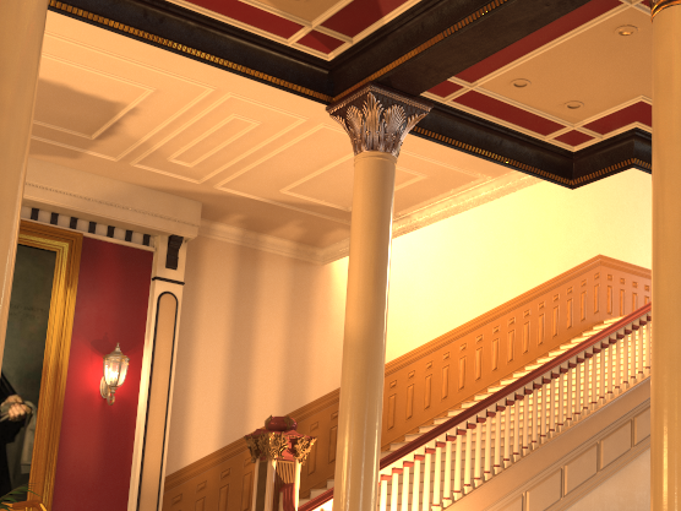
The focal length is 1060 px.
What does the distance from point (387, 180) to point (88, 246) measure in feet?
16.4

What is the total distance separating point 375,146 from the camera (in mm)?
8998

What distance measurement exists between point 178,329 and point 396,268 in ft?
12.5

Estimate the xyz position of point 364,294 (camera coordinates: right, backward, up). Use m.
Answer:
(0.21, -8.64, -0.32)

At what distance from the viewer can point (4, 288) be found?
377 centimetres

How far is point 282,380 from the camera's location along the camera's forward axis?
46.0 ft

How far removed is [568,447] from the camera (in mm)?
11358

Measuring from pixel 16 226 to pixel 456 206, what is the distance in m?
9.01

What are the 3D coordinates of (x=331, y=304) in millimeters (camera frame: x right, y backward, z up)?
(-102, -14711, -686)

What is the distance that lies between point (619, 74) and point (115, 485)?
7.12 m

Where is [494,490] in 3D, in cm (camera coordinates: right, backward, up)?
(161, -1065, -240)

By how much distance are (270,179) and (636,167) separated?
4.16m

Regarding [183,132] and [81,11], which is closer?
[81,11]

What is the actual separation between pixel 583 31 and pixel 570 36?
0.44 ft

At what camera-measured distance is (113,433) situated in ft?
40.4

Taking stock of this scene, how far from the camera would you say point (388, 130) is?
903 cm

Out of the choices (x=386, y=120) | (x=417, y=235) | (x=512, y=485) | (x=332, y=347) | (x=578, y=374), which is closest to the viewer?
(x=386, y=120)

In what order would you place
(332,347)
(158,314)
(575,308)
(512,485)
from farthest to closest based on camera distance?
(575,308) > (332,347) > (158,314) > (512,485)

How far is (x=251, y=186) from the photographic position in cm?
1258

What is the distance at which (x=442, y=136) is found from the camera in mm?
10030

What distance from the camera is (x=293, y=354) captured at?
14.2 metres

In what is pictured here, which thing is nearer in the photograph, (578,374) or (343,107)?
(343,107)

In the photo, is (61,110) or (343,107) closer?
(343,107)
